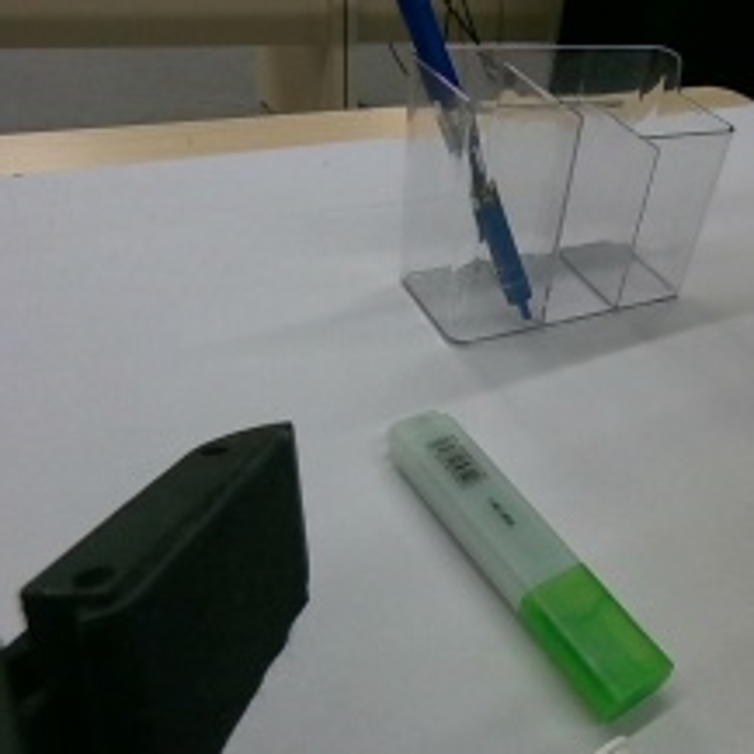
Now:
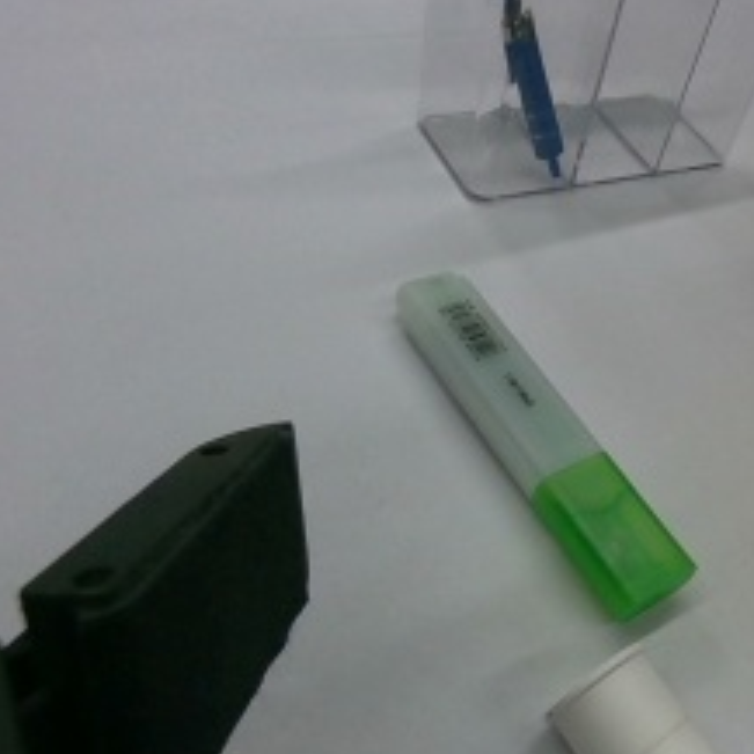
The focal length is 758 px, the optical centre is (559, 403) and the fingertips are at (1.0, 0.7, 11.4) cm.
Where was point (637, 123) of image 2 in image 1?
[597, 265]
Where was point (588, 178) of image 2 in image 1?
[556, 318]
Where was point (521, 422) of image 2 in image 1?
[504, 542]
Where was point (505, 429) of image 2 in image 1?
[491, 549]
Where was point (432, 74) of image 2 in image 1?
[411, 237]
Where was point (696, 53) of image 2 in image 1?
[643, 203]
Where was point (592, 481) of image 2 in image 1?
[572, 591]
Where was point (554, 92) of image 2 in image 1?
[519, 245]
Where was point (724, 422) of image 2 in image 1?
[693, 529]
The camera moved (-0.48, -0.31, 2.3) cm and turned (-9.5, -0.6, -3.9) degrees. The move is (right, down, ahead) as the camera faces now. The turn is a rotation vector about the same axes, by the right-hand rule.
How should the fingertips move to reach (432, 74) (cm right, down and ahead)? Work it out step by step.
Match in image 1: (411, 237)
Lens distortion: small, but the shift is too small to rely on once the turn is undone
Depth by eye ~ 28.6 cm
Right of the camera = (x - centre x) * depth / focal length = (432 - 559) * 28.6 / 758 = -4.8 cm
Down from the camera = (y - centre y) * depth / focal length = (74 - 403) * 28.6 / 758 = -12.4 cm
From the fingertips = (right, down, depth) - fingertips = (-4.8, -12.4, 28.6) - (1.0, 0.7, 11.4) = (-5.8, -13.1, 17.2) cm
Between the fingers? no
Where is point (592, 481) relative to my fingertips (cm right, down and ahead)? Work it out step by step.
Match in image 1: (572, 591)
Lens distortion: small
With the camera's turn undone = (572, 591) rotated by (9.5, 0.6, 3.9) degrees = (571, 463)
Shift in x = 571 - 592 = -21 px
Pixels from centre = 571 - 559 = 12 px
Depth = (focal length * move right - pixels from centre * move ahead) / shift = (758 * (-0.48) - 12 * 2.3) / (-21) = (-363.84 - 27.6) / (-21) = -391.44 / (-21) = 18.6 cm
Right of the camera = (x - centre x) * depth / focal length = (592 - 559) * 18.6 / 758 = 0.8 cm
Down from the camera = (y - centre y) * depth / focal length = (481 - 403) * 18.6 / 758 = 1.9 cm
From the fingertips = (right, down, depth) - fingertips = (0.8, 1.9, 18.6) - (1.0, 0.7, 11.4) = (-0.2, 1.2, 7.2) cm
Between the fingers? no
